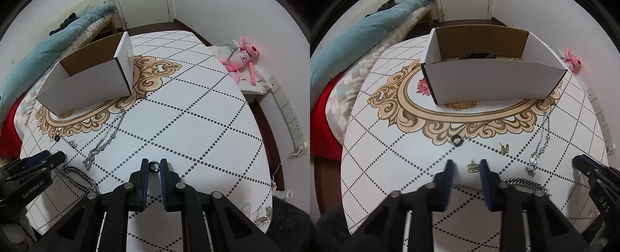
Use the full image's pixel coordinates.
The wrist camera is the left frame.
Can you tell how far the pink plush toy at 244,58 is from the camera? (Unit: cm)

41.6 cm

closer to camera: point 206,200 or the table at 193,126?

Point 206,200

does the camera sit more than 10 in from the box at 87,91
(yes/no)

No

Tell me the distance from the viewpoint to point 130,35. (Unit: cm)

129.1 cm

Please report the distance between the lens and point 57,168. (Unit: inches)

5.5 in

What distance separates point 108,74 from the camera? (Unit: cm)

13.0 cm

